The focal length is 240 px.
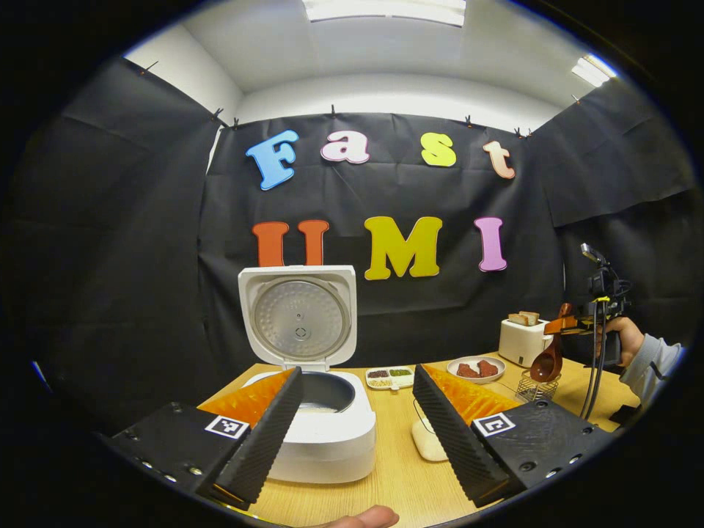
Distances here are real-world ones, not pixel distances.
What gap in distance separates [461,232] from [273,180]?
930mm

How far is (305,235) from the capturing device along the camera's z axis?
38.24 inches

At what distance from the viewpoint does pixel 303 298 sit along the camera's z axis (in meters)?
0.44

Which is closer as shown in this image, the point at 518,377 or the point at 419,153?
the point at 518,377

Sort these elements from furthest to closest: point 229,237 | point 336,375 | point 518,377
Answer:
1. point 229,237
2. point 518,377
3. point 336,375

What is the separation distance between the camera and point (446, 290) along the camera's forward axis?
1015 mm

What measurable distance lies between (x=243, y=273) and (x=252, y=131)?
3.507 ft

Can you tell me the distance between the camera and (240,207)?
0.96m

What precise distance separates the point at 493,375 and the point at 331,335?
0.55m

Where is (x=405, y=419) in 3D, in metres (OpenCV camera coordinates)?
(0.120, 0.419, 0.428)

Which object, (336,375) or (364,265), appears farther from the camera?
(364,265)

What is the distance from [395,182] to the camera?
39.44 inches

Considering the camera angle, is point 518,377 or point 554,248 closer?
point 518,377

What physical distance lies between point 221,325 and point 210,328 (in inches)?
2.45

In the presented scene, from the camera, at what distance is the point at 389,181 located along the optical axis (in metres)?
1.00

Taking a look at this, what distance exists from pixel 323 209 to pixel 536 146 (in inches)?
56.67

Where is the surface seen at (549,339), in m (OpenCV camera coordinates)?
(0.634, 0.277, 0.515)

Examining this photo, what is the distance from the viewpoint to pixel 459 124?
3.448 ft

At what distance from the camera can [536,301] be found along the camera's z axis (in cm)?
97.2

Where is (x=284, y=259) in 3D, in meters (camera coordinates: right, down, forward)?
(-0.287, -0.023, 0.962)

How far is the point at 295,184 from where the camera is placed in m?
0.99

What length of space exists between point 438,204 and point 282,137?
86.8 centimetres

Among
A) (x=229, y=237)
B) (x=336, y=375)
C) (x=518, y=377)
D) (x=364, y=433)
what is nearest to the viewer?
(x=364, y=433)
